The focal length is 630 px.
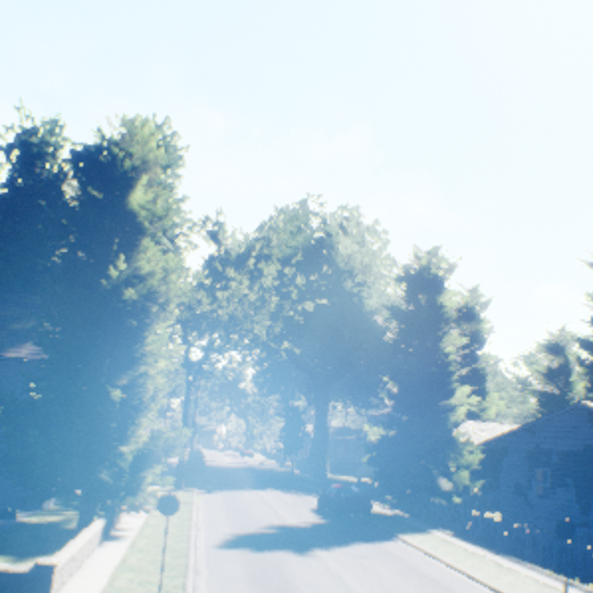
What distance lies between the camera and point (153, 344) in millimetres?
23517

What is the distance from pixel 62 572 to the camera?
553 inches

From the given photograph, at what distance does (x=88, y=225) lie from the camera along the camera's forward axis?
79.8ft

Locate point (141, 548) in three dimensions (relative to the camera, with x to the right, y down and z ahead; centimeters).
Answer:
(-495, 814, 1976)

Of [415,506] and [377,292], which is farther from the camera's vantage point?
[377,292]

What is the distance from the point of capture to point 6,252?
40668mm

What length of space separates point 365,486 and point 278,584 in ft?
99.8

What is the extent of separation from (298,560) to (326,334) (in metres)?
44.2

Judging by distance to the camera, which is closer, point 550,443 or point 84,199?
point 84,199

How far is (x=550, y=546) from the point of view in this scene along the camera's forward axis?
2162 cm

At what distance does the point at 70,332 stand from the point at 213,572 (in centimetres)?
1024

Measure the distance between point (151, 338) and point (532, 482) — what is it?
19813 mm

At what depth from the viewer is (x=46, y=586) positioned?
42.4ft

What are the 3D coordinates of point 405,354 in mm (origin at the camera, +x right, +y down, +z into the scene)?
(6386, 3517, 36846)

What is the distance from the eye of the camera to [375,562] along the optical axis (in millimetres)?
20986

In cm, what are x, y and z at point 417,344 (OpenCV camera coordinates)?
(716, 297, 3729)

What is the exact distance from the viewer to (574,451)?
2885cm

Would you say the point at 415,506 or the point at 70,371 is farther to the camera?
the point at 415,506

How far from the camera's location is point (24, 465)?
21626 mm

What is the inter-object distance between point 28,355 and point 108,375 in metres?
11.0

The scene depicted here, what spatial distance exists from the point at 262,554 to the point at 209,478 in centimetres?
3343

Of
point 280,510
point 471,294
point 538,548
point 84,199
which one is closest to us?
point 538,548

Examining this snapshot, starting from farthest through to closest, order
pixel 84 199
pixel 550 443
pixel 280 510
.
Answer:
1. pixel 280 510
2. pixel 550 443
3. pixel 84 199
